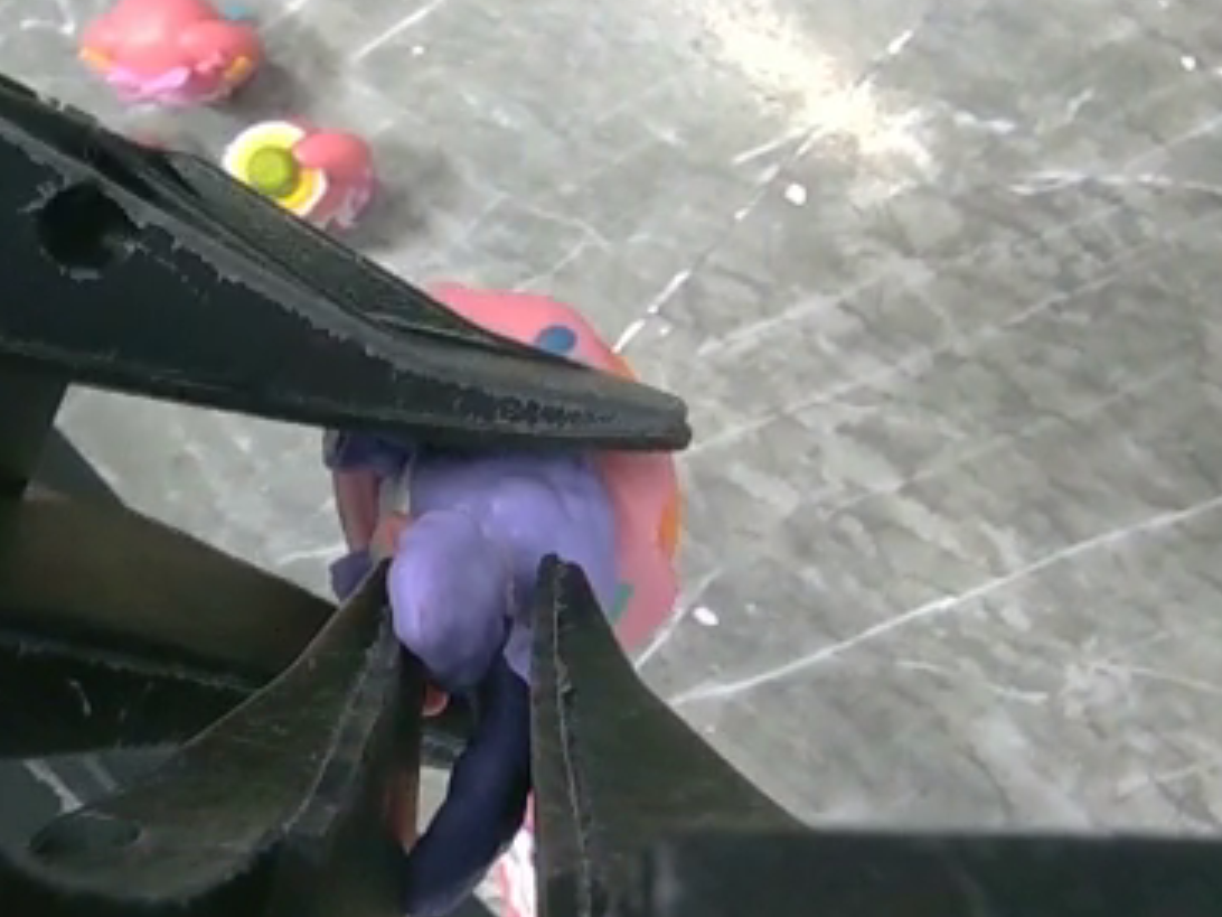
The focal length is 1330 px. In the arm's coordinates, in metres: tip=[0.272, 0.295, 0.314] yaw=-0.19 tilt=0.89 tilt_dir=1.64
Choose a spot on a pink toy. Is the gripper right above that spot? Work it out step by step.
Pink toy: pixel (159, 48)
Going straight down, the gripper lands at: (796, 465)
Offset right in the picture: about -0.201 m
Offset up in the picture: about 0.139 m
Picture right, in the arm's axes = (cos(yaw), sin(yaw)) = (cos(-0.19), sin(-0.19)) = (0.982, -0.189)
Picture up, in the arm's axes = (-sin(yaw), cos(yaw)) = (0.189, 0.982)
Move = offset right * picture right + offset up * picture up = -0.201 * (0.982, -0.189) + 0.139 * (0.189, 0.982) = (-0.171, 0.174) m
New position = tip + move = (0.272, 0.295) + (-0.171, 0.174) = (0.101, 0.469) m
Distance to move = sqrt((-0.171)^2 + 0.174^2) = 0.244 m
Lined up (within 0.02 m)? 0.244 >= 0.02, so no
